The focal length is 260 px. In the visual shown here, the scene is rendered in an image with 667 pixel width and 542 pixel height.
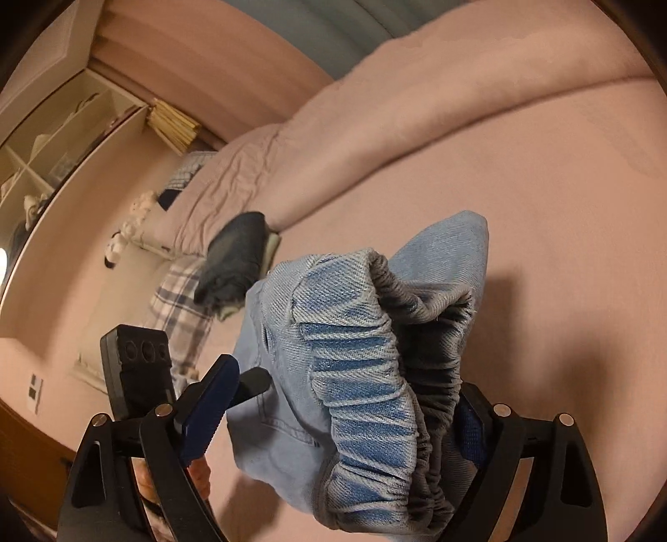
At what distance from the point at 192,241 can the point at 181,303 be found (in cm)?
28.3

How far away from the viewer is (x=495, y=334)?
172 millimetres

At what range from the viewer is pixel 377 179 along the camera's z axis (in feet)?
1.428

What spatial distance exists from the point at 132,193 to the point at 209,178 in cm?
77.7

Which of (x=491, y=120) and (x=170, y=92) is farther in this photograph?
(x=170, y=92)

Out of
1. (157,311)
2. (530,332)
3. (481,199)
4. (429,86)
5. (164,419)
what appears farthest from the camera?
(157,311)

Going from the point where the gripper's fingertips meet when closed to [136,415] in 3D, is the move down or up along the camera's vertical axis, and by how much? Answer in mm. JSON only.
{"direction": "down", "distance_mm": 56}

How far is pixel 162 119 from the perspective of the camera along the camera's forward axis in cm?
106.5

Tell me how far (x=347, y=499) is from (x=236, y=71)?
5.053ft

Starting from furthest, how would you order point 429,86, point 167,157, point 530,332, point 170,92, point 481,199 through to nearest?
point 167,157, point 170,92, point 429,86, point 481,199, point 530,332

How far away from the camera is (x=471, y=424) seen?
7.0cm

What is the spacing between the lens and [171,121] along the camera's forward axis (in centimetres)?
107.6

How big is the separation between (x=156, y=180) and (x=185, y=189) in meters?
0.620

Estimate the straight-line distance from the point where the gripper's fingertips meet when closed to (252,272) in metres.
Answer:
0.436

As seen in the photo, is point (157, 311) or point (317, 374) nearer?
point (317, 374)

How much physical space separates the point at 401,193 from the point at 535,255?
0.754ft

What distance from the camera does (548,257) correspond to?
162mm

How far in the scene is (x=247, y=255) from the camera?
0.524 metres

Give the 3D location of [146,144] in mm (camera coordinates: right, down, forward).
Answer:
(-1270, -934, 1202)

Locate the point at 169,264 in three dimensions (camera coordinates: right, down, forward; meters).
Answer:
(-0.757, -0.088, 1.008)

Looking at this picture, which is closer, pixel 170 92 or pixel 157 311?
pixel 157 311

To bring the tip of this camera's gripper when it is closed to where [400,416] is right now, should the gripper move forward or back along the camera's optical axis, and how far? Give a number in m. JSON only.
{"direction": "back", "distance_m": 0.064}

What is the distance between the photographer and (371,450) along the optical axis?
6.7 centimetres

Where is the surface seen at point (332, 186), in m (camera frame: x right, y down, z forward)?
(-0.003, -0.200, 0.509)

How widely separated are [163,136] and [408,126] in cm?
163.2

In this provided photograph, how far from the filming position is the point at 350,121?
487 millimetres

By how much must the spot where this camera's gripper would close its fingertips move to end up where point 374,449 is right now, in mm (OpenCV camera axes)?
(11, 14, -62)
